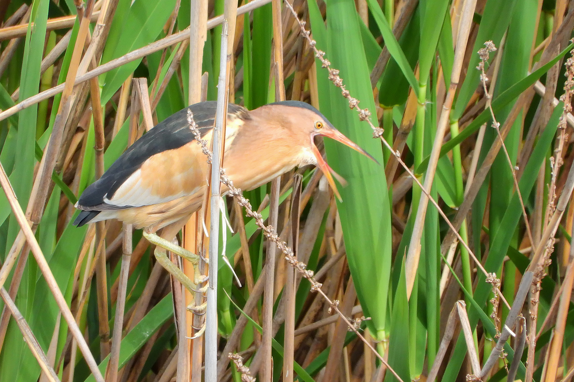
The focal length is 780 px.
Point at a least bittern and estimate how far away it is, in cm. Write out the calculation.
Pixel: (184, 169)
Edges: (76, 224), (324, 117)
Size in the image = √((324 - 76)² + (224 - 117)²) = 270 px
Actual size ≈ 22.0 cm
Depth = focal length · actual size / size in the image = 780 · 22.0 / 270 = 63.6 cm
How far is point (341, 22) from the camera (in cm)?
57.1
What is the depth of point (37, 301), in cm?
64.8
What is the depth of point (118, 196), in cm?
63.3
